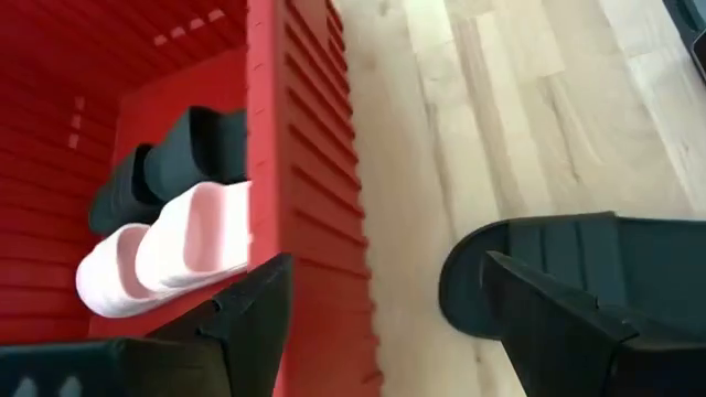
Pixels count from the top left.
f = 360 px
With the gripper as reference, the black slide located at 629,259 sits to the right.
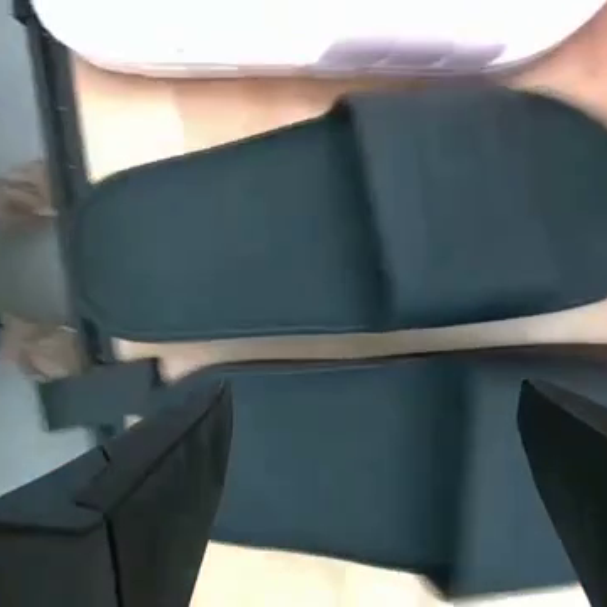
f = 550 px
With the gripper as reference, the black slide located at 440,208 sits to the right.
